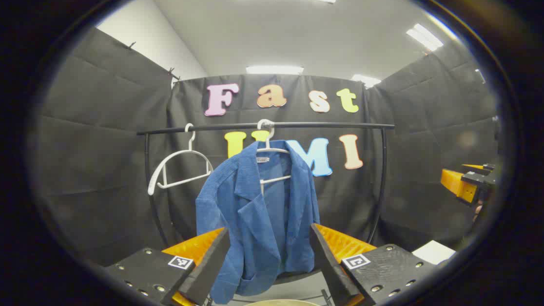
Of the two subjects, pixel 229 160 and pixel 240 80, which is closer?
pixel 229 160

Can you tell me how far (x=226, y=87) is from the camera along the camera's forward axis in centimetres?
124.8

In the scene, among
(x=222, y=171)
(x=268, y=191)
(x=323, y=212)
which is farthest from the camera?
(x=323, y=212)

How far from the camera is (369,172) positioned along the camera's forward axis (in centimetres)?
120.1

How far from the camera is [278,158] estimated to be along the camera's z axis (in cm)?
50.8

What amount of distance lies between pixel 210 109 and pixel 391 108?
1.609m

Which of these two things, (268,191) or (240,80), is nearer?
(268,191)

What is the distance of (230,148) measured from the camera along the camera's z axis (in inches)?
46.96

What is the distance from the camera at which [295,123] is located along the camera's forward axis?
490mm

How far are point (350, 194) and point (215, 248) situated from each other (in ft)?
4.437

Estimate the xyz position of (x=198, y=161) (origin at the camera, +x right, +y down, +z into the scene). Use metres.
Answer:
(-0.581, 0.075, 1.125)

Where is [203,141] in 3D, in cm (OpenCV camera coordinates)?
(-55.8, -10.2, 116.7)

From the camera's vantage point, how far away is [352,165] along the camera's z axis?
1193 mm

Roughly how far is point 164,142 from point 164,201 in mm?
554

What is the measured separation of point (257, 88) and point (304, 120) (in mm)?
535

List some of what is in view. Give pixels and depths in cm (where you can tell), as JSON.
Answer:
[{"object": "blue jacket", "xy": [260, 219], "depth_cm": 37.2}, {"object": "white hanger", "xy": [268, 149]}]

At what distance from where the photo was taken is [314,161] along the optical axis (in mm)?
1203

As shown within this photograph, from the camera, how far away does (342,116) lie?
50.22 inches
